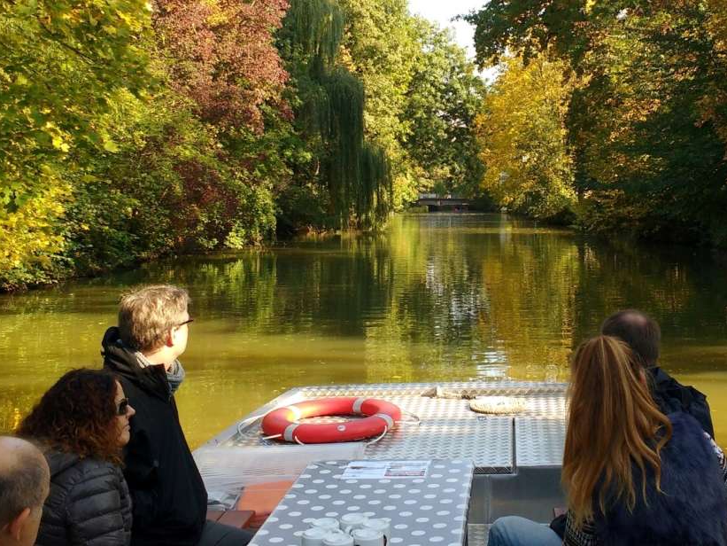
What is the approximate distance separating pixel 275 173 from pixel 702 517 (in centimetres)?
3032

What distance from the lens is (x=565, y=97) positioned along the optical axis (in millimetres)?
46088

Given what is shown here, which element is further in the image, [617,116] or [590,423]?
[617,116]

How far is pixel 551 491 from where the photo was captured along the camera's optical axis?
485 cm

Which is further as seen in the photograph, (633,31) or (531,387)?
(633,31)

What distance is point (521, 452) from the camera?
16.7ft

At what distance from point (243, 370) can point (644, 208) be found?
84.5 feet

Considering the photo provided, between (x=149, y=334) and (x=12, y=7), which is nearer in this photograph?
(x=149, y=334)

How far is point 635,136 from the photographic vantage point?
2688 centimetres

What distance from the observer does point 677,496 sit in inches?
110

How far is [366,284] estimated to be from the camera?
68.7 feet

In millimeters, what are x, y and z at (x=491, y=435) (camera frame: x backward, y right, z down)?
(-5554, 683, 864)

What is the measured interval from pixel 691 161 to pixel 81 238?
13.5 meters

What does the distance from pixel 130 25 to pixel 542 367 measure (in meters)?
5.39

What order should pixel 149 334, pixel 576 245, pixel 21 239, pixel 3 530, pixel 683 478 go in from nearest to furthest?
pixel 3 530
pixel 683 478
pixel 149 334
pixel 21 239
pixel 576 245

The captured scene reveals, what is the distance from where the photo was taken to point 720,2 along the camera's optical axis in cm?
1905

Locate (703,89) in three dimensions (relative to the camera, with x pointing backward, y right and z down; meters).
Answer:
(-22.78, 7.45, -4.03)

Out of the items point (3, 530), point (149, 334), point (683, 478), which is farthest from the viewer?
point (149, 334)

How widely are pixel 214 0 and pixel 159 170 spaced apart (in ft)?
16.5

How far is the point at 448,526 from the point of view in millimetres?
3069

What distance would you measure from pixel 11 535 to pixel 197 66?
26.3 meters

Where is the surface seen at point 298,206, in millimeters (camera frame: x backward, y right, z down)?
(-35823, -2203, -2281)

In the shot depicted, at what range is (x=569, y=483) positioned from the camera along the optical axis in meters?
2.92
